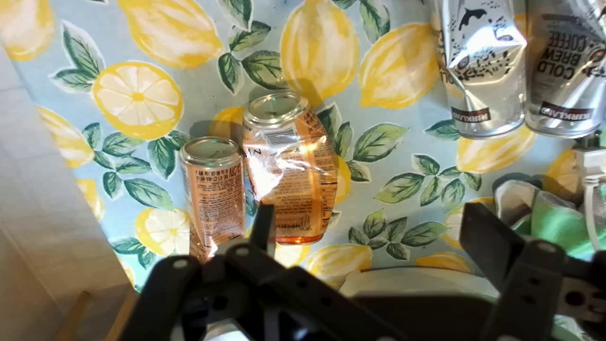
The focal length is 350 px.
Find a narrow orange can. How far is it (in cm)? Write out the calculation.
Location: (291, 157)
Opposite edges: (275, 93), (310, 242)
Apparent span = sqrt((310 - 275)**2 + (242 - 93)**2) = 153 px
True span ~ 14.6 cm
Distance = focal length * true span / apparent span = 350 * 14.6 / 153 = 33.4 cm
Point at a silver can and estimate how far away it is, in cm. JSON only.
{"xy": [480, 41], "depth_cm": 25.8}
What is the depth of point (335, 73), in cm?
31.3
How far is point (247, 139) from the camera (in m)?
0.301
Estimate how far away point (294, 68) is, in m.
0.311
